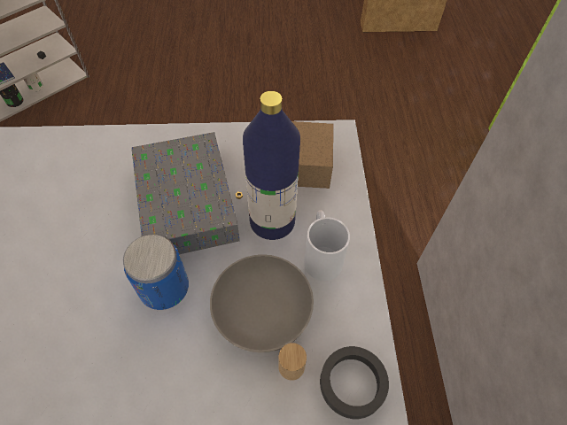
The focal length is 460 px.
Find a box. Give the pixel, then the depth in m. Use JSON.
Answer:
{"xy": [184, 193], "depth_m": 0.857}

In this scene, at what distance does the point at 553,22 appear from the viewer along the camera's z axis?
0.86 m

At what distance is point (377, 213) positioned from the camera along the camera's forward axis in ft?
5.93

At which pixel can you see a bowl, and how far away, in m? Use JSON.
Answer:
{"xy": [261, 303], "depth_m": 0.799}

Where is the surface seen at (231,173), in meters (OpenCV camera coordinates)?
(-0.107, -0.082, 0.961)

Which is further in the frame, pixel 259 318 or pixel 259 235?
pixel 259 235

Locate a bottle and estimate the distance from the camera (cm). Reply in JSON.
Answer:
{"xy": [271, 169], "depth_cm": 69.9}

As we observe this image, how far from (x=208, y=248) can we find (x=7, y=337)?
35.9cm

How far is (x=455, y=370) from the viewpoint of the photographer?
1.36 metres

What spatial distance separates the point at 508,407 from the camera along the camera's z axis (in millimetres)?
1060

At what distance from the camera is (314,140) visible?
3.018 feet

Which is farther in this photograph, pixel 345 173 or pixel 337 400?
pixel 345 173

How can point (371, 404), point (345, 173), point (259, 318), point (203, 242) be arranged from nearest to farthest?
point (371, 404) → point (259, 318) → point (203, 242) → point (345, 173)

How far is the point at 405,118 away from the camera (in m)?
2.10

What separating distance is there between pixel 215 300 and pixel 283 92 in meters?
1.58

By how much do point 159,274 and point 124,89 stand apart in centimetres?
170.9

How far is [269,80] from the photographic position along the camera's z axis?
7.297 feet

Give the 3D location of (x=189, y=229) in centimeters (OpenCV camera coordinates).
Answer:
(-16.5, 3.0, 81.3)

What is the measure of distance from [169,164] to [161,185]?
5.2 cm

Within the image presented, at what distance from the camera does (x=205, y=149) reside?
91.7 centimetres
